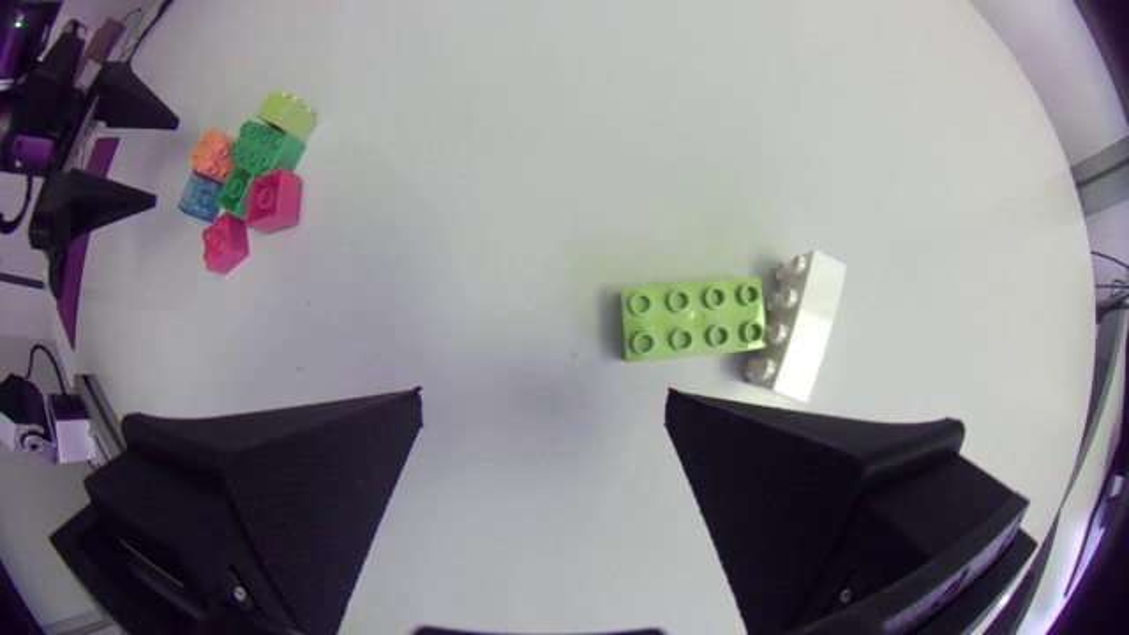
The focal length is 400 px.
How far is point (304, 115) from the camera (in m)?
0.203
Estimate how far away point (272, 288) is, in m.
0.207
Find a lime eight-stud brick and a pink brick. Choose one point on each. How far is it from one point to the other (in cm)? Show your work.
Lime eight-stud brick: at (688, 318), depth ≈ 15.7 cm
Pink brick: at (276, 187), depth ≈ 19.9 cm
Offset in the image plane ≈ 23.7 cm
Depth offset = 19.9 - 15.7 = 4.2 cm
Straight-line distance = √(offset in the image plane² + depth offset²) = √(23.7² + 4.2²) = 24.1 cm
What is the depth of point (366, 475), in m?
0.077
